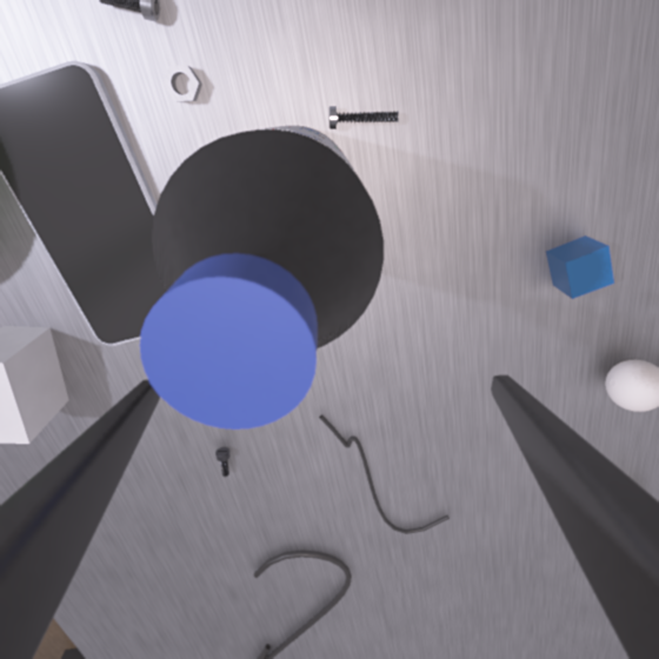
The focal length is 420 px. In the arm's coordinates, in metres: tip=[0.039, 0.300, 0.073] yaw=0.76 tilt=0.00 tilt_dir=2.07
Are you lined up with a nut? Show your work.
Nut: at (172, 79)
Where the gripper would land: (325, 341)
Offset right in the picture: about -0.078 m
Offset up in the picture: about 0.079 m
Picture right, in the arm's axes = (cos(yaw), sin(yaw)) = (cos(0.76), sin(0.76)) = (0.725, 0.689)
Picture up, in the arm's axes = (-sin(yaw), cos(yaw)) = (-0.689, 0.725)
Move = offset right * picture right + offset up * picture up = -0.078 * (0.725, 0.689) + 0.079 * (-0.689, 0.725) = (-0.111, 0.004) m
Goal = tip + move = (0.039, 0.300) + (-0.111, 0.004) = (-0.072, 0.304) m
Length of the move = sqrt((-0.111)^2 + 0.004^2) = 0.111 m
Lined up (within 0.02 m)? 0.111 >= 0.02, so no
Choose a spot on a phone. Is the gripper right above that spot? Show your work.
Phone: at (82, 194)
Where the gripper would land: (325, 341)
Offset right in the picture: about -0.139 m
Offset up in the picture: about 0.021 m
Picture right, in the arm's axes = (cos(yaw), sin(yaw)) = (cos(0.76), sin(0.76)) = (0.725, 0.689)
Picture up, in the arm's axes = (-sin(yaw), cos(yaw)) = (-0.689, 0.725)
Move = offset right * picture right + offset up * picture up = -0.139 * (0.725, 0.689) + 0.021 * (-0.689, 0.725) = (-0.115, -0.081) m
Goal = tip + move = (0.039, 0.300) + (-0.115, -0.081) = (-0.076, 0.219) m
Length of the move = sqrt((-0.115)^2 + (-0.081)^2) = 0.141 m
Lined up (within 0.02 m)? 0.141 >= 0.02, so no
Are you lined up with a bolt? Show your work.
Bolt: at (360, 117)
Where the gripper would land: (325, 341)
Offset right in the picture: about 0.021 m
Offset up in the picture: about 0.060 m
Picture right, in the arm's axes = (cos(yaw), sin(yaw)) = (cos(0.76), sin(0.76)) = (0.725, 0.689)
Picture up, in the arm's axes = (-sin(yaw), cos(yaw)) = (-0.689, 0.725)
Move = offset right * picture right + offset up * picture up = 0.021 * (0.725, 0.689) + 0.060 * (-0.689, 0.725) = (-0.026, 0.058) m
Goal = tip + move = (0.039, 0.300) + (-0.026, 0.058) = (0.013, 0.358) m
Length of the move = sqrt((-0.026)^2 + 0.058^2) = 0.064 m
Lined up (within 0.02 m)? 0.064 >= 0.02, so no
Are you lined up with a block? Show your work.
Block: at (28, 383)
Where the gripper would land: (325, 341)
Offset right in the picture: about -0.191 m
Offset up in the picture: about -0.092 m
Picture right, in the arm's axes = (cos(yaw), sin(yaw)) = (cos(0.76), sin(0.76)) = (0.725, 0.689)
Picture up, in the arm's axes = (-sin(yaw), cos(yaw)) = (-0.689, 0.725)
Move = offset right * picture right + offset up * picture up = -0.191 * (0.725, 0.689) + (-0.092) * (-0.689, 0.725) = (-0.075, -0.198) m
Goal = tip + move = (0.039, 0.300) + (-0.075, -0.198) = (-0.036, 0.102) m
Length of the move = sqrt((-0.075)^2 + (-0.198)^2) = 0.212 m
Lined up (within 0.02 m)? 0.212 >= 0.02, so no
